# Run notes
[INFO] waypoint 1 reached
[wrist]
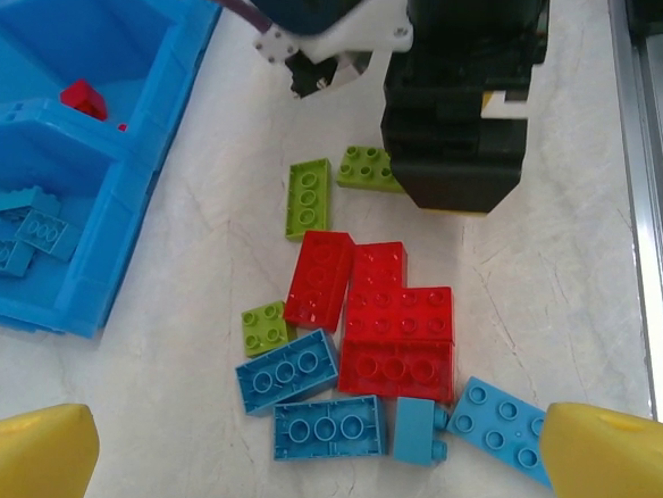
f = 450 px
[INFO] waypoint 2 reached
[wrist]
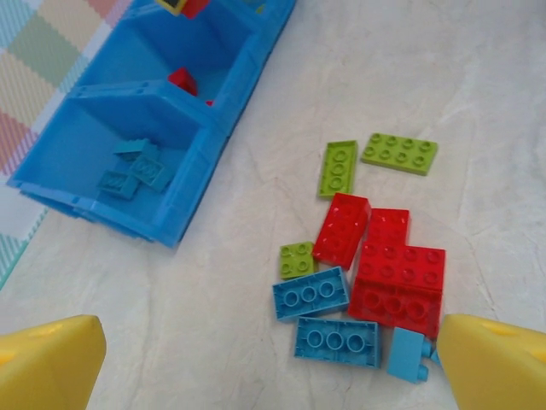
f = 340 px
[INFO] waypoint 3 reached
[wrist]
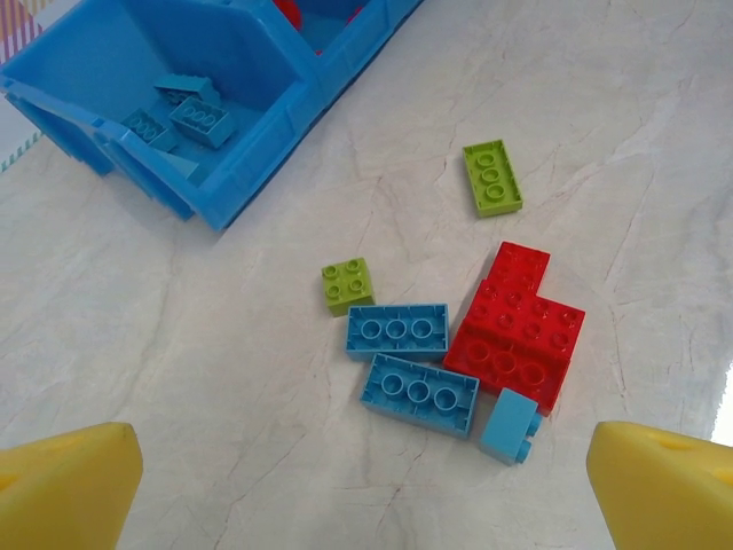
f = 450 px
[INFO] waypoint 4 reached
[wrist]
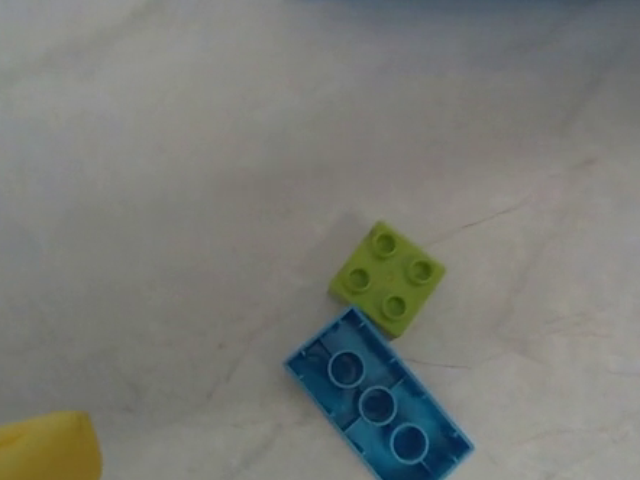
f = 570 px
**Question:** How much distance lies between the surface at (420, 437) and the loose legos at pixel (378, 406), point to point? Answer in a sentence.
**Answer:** The 3D distance between the surface at (420, 437) and the loose legos at pixel (378, 406) comes to 0.017 metres.

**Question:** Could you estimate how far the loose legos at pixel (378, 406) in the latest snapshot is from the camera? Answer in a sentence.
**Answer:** The scene depth at the loose legos at pixel (378, 406) in the latest snapshot is 0.193 metres.

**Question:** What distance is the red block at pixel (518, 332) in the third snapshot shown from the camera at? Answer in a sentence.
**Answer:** The red block at pixel (518, 332) in the third snapshot shown lies at roughly 0.265 metres from the camera.

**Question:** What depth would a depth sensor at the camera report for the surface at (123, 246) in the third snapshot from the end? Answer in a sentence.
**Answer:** The camera is separated from the surface at (123, 246) in the third snapshot from the end by 0.444 metres.

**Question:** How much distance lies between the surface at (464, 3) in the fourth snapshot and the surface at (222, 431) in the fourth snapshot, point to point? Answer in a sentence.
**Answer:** The segment joining the surface at (464, 3) in the fourth snapshot and the surface at (222, 431) in the fourth snapshot has a length of 0.211 metres.

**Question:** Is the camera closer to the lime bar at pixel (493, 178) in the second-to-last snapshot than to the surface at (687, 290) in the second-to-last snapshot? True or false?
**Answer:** False.

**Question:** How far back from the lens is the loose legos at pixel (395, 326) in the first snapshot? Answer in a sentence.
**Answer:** The loose legos at pixel (395, 326) in the first snapshot is at a depth of 0.262 metres.

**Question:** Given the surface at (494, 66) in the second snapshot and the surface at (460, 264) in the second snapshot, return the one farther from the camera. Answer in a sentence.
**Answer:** Checking the surface at (494, 66) in the second snapshot against the surface at (460, 264) in the second snapshot, the farther from the camera turns out to be the surface at (494, 66) in the second snapshot.

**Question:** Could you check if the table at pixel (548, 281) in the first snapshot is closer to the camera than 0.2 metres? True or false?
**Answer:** False.

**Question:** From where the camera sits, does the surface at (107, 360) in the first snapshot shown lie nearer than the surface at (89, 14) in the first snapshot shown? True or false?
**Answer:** True.

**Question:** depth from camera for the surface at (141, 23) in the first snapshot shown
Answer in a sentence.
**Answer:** The camera is separated from the surface at (141, 23) in the first snapshot shown by 0.420 metres.

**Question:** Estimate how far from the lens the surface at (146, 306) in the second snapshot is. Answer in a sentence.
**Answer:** The estimated depth of the surface at (146, 306) in the second snapshot from the camera is 0.380 metres.

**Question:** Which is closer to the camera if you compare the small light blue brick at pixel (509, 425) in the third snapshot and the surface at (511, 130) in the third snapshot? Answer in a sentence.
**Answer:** In the depth comparison of the small light blue brick at pixel (509, 425) in the third snapshot and the surface at (511, 130) in the third snapshot, the closer one is the small light blue brick at pixel (509, 425) in the third snapshot.

